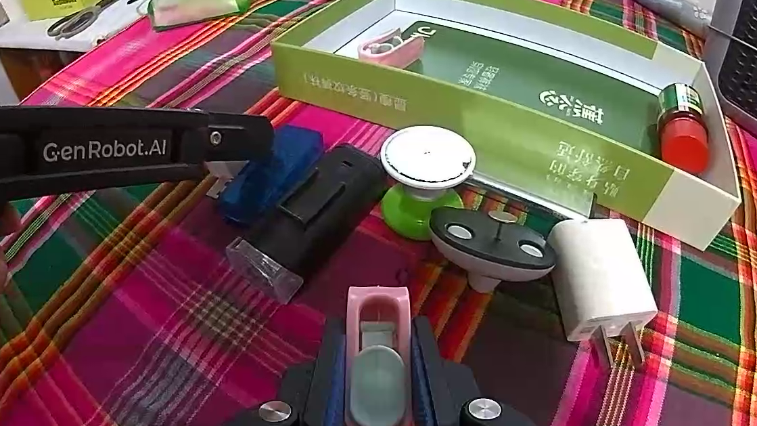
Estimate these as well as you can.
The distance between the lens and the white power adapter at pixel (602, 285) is 121 mm.
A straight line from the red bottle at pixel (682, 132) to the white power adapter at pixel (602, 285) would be 109 mm long.
